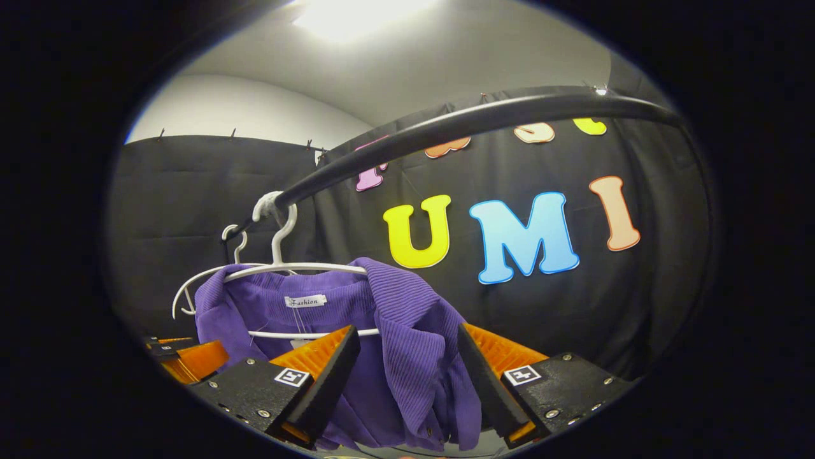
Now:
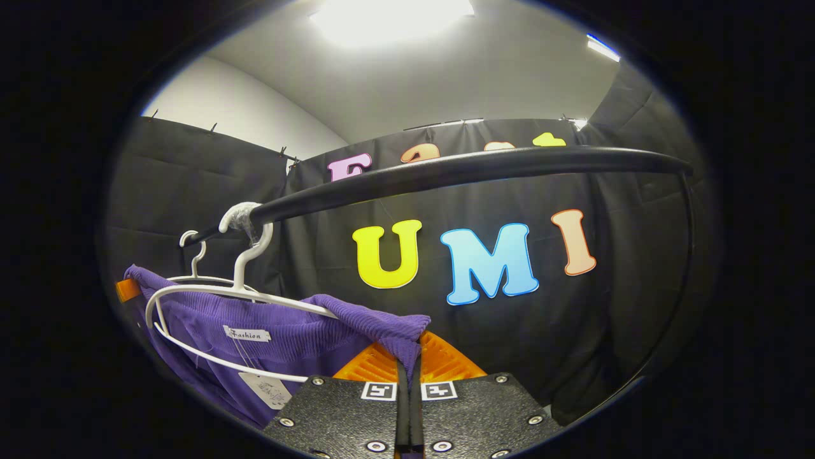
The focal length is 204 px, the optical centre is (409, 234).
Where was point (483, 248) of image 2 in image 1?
[516, 221]
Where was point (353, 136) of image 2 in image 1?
[379, 122]
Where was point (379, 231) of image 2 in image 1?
[409, 209]
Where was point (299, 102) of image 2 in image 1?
[317, 97]
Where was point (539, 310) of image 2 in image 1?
[580, 290]
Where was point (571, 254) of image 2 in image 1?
[613, 226]
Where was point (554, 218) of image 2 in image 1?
[592, 185]
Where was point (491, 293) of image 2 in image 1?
[527, 270]
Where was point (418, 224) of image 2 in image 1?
[446, 199]
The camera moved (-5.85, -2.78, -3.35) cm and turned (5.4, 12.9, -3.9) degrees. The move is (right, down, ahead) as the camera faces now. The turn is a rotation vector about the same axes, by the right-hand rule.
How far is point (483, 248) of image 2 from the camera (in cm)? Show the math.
In image 1: (516, 221)
Lens distortion: too large to triangulate
Depth by eye ≈ 72.4 cm
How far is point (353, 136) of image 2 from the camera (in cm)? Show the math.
In image 1: (379, 122)
Lens distortion: too large to triangulate
Depth by eye ≈ 251.2 cm
